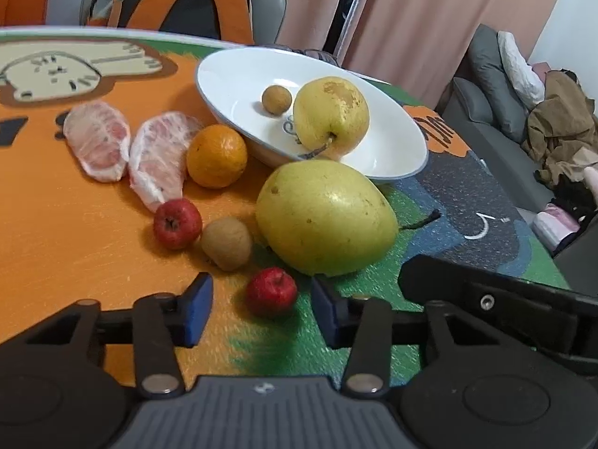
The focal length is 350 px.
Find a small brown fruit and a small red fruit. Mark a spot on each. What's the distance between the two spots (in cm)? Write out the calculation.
Small brown fruit: at (277, 99), depth ≈ 29.5 cm
Small red fruit: at (271, 292), depth ≈ 15.8 cm
Gap in the image plane ≈ 13.0 cm
Depth gap = 29.5 - 15.8 = 13.7 cm
Straight-line distance = sqrt(gap in the image plane^2 + depth gap^2) = sqrt(13.0^2 + 13.7^2) = 18.9 cm
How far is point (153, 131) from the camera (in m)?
0.214
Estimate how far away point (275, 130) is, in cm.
28.7
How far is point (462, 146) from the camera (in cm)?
41.7
